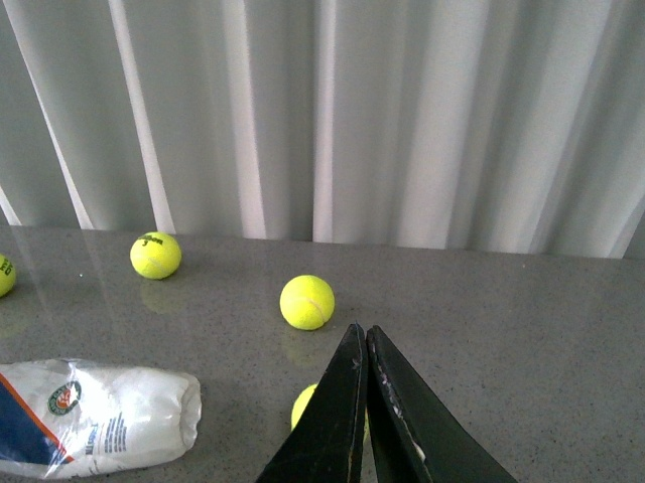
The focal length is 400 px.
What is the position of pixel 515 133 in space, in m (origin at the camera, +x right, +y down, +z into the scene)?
(0.298, -0.175, 0.618)

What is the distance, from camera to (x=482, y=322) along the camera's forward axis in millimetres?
529

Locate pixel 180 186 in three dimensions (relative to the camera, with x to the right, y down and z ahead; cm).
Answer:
(-23.8, -10.0, 67.2)

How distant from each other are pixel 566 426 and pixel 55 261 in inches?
28.53

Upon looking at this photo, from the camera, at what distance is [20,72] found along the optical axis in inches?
23.49

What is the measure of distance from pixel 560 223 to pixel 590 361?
1.025 ft

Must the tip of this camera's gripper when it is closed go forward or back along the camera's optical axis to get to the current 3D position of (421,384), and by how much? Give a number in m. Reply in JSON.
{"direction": "back", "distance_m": 0.023}

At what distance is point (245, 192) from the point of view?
67.8cm

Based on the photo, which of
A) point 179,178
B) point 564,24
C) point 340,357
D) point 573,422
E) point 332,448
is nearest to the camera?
point 332,448

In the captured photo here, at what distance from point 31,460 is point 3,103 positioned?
0.564 meters

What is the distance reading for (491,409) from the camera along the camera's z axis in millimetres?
410

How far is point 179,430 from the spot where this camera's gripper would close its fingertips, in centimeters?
31.0

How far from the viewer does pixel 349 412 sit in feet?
0.226

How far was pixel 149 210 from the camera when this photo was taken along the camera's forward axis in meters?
0.723

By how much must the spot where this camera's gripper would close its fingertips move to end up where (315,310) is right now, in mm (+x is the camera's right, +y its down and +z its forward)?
(-16, 53, 374)

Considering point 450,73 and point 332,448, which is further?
point 450,73

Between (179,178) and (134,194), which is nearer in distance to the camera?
(179,178)

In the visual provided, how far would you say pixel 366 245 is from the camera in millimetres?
703

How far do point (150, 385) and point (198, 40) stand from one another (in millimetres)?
479

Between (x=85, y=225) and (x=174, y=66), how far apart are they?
33.3 centimetres

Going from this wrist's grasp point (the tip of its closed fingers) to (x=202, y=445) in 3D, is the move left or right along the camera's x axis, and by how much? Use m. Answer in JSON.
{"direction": "left", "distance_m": 0.119}

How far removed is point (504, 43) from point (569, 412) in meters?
0.476

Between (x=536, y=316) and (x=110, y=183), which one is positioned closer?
(x=536, y=316)

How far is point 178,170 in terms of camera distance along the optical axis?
0.657 metres

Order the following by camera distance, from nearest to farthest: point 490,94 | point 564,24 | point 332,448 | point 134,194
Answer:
point 332,448, point 564,24, point 490,94, point 134,194

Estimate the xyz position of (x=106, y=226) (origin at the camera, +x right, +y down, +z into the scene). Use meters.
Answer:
(-0.390, -0.035, 0.719)

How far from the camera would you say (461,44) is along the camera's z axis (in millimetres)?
529
